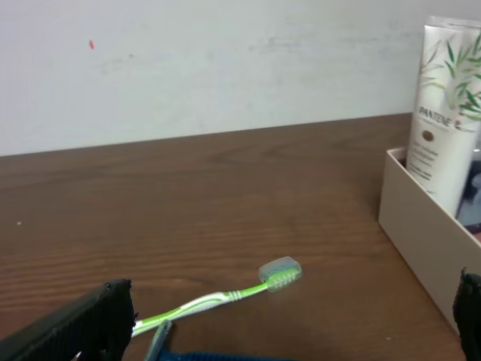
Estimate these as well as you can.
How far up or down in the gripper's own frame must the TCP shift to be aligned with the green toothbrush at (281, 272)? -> 15.0 centimetres down
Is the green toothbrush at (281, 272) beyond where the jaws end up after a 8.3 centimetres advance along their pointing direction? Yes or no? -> yes
